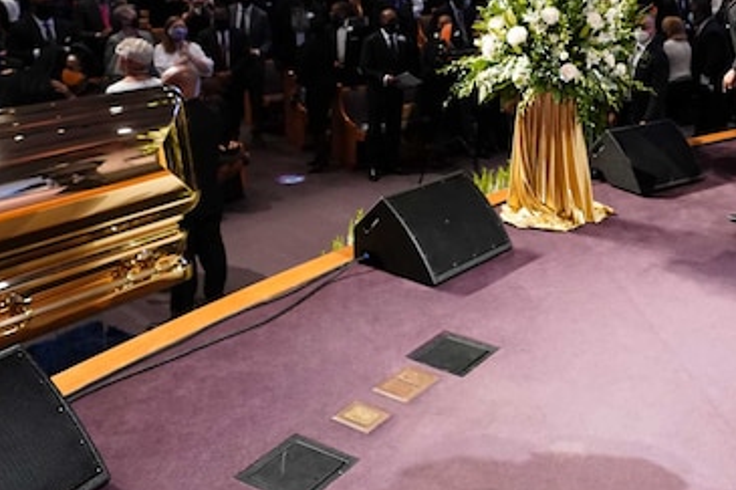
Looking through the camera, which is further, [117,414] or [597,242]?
[597,242]

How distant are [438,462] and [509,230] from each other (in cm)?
226

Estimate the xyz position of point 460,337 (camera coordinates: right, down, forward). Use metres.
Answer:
(0.40, 0.38, 3.62)

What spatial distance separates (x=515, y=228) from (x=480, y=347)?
150cm

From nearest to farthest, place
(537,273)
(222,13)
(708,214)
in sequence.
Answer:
(537,273)
(708,214)
(222,13)

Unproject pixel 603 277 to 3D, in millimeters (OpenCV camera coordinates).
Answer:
(1196, 162, 4208)

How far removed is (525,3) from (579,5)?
0.99 feet

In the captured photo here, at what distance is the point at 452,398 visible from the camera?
319 centimetres

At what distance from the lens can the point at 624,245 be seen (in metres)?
4.64

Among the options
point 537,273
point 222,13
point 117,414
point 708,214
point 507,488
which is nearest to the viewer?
point 507,488

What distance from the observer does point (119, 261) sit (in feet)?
11.5

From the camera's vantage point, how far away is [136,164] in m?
3.52

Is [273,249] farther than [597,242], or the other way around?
[273,249]

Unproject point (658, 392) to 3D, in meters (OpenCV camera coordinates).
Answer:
(1.11, 0.56, 3.18)

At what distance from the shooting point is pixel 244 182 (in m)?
7.47

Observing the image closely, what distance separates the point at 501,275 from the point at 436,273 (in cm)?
37

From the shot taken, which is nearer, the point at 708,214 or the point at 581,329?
the point at 581,329

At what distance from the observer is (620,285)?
13.5 feet

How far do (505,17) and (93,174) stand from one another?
2358 mm

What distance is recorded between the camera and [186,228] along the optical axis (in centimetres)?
421

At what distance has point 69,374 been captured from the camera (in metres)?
3.36

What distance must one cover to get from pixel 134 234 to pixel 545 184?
7.87ft

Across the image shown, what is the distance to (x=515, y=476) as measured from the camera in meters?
2.74
